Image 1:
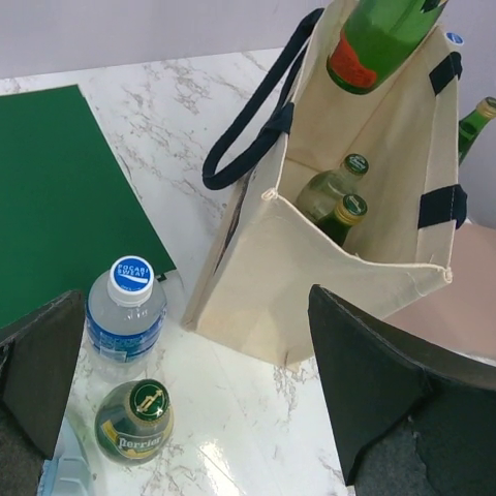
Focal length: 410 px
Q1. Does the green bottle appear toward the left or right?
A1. right

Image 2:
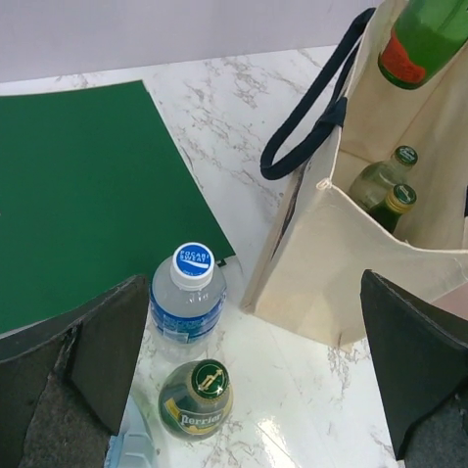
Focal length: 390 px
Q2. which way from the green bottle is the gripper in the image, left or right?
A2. left

